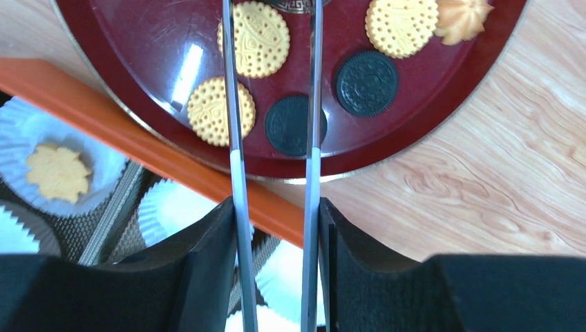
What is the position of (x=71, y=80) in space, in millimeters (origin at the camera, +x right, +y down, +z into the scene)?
(-151, -58, 204)

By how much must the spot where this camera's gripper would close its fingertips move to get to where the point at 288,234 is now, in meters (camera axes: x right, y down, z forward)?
(0.005, 0.027, 0.051)

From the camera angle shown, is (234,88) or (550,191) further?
(550,191)

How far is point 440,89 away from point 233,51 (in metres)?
0.162

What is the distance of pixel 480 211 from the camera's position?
267mm

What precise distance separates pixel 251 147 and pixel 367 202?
111mm

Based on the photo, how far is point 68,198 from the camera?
8.61 inches

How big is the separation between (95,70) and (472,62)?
254mm

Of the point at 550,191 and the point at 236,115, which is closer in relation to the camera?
the point at 236,115

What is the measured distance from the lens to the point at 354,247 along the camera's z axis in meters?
0.083

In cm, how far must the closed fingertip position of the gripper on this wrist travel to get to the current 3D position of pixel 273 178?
6.9

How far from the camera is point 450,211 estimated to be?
265 mm

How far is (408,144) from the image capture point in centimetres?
21.8

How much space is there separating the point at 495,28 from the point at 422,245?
184 mm

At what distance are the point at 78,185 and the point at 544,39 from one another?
1.199ft

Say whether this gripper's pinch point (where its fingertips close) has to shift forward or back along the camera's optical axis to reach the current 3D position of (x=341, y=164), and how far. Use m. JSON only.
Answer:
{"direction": "forward", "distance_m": 0.078}

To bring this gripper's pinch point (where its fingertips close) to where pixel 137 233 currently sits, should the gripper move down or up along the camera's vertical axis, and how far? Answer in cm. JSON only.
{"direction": "down", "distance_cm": 3.6}

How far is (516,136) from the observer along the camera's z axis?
246 mm

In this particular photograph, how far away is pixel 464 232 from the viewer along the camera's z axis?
273mm

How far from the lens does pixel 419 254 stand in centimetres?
27.7

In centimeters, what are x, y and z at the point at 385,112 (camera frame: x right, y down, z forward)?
(7.3, -4.0, 22.7)

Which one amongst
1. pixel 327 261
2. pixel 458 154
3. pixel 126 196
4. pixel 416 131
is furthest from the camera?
pixel 458 154

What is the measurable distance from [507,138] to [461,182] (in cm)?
5.1

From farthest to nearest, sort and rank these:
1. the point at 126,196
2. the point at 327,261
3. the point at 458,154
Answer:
the point at 458,154 → the point at 126,196 → the point at 327,261

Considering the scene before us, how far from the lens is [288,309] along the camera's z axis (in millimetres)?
262

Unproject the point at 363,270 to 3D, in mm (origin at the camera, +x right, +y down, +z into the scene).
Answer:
(15, 22, 60)

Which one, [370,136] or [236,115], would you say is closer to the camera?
[236,115]
